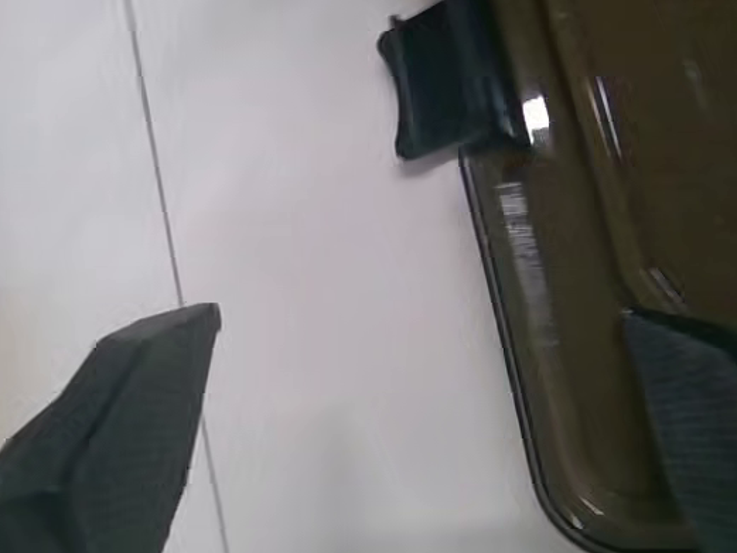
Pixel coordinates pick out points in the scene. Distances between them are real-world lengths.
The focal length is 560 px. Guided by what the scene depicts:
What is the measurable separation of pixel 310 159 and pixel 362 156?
0.018m

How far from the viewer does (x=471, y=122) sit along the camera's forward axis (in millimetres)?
124

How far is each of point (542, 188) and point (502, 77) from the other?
1.02 inches

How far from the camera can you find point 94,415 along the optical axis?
2.51 inches

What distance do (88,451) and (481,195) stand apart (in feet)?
0.306

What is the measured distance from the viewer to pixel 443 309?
0.437 feet

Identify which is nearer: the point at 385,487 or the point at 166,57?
the point at 385,487

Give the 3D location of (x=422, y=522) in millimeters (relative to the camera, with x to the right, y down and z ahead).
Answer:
(13, 61, 137)

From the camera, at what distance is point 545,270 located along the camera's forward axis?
0.386 ft

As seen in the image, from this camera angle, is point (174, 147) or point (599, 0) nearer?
point (599, 0)

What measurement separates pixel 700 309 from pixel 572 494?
0.145 ft

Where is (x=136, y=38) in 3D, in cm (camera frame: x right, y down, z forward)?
(-8.6, -8.8, 20.6)

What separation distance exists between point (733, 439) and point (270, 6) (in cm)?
15.6

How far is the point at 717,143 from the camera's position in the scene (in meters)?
0.102

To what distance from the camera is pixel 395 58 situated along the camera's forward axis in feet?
0.439

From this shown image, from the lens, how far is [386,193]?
0.466 feet

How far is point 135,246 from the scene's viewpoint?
208 mm

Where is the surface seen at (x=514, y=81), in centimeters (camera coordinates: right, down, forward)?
(3.1, -4.2, 12.1)

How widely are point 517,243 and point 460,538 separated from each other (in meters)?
0.070

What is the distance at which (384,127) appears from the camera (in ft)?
0.467

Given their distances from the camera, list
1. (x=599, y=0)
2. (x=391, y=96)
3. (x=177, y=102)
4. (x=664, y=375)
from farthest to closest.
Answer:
(x=177, y=102), (x=391, y=96), (x=599, y=0), (x=664, y=375)

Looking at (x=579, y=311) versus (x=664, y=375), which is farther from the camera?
(x=579, y=311)

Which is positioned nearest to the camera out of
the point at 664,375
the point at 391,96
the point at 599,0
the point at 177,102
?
the point at 664,375
